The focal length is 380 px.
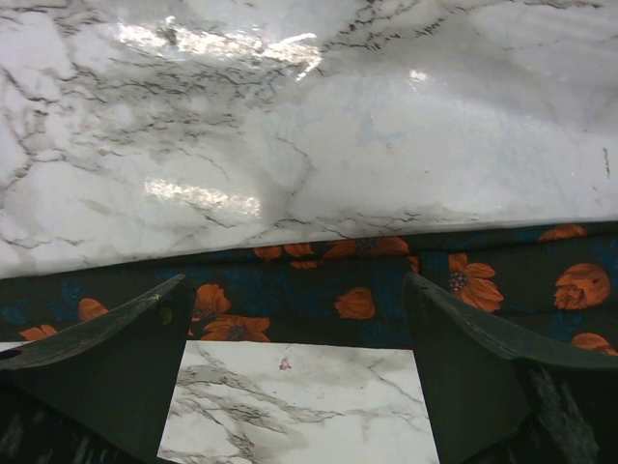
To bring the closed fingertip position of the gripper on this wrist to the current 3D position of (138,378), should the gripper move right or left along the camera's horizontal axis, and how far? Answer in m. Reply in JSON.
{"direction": "left", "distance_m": 0.041}

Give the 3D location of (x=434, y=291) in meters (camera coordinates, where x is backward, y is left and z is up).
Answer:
(-0.121, -0.039, -0.018)

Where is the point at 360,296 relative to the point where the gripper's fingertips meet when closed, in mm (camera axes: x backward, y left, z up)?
(-43, -31, -12)

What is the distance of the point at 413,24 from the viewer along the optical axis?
0.517ft

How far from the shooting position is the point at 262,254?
20.2 centimetres

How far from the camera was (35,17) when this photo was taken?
0.180 meters

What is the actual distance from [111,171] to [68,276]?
7.3cm

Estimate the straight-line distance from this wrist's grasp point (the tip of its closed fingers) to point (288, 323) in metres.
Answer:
0.064

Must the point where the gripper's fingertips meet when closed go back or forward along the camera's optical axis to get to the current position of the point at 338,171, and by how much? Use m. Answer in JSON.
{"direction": "forward", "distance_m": 0.034}

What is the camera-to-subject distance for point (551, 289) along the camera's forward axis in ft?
0.572

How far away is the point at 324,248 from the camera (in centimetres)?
19.6

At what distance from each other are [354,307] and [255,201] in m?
0.074

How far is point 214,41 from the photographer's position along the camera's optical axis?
0.563ft

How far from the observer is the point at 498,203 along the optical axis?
0.177 m

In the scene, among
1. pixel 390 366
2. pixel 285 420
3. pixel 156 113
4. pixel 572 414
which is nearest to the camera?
pixel 572 414

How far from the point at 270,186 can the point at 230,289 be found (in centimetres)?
6.1

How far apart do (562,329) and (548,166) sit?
0.252ft

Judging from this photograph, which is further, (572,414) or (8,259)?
(8,259)

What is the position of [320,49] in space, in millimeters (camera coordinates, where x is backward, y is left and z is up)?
(-166, -4, 81)

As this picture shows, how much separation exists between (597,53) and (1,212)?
0.312 metres

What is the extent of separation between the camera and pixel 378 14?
0.520 feet

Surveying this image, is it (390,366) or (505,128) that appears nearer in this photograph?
(505,128)

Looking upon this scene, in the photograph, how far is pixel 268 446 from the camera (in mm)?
251

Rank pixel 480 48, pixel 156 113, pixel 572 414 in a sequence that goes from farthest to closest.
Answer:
pixel 156 113 → pixel 480 48 → pixel 572 414

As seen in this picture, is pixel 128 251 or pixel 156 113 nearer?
pixel 156 113

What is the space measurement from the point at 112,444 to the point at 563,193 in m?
0.194

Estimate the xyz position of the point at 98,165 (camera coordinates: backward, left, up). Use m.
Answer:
(-0.201, 0.114, 0.036)
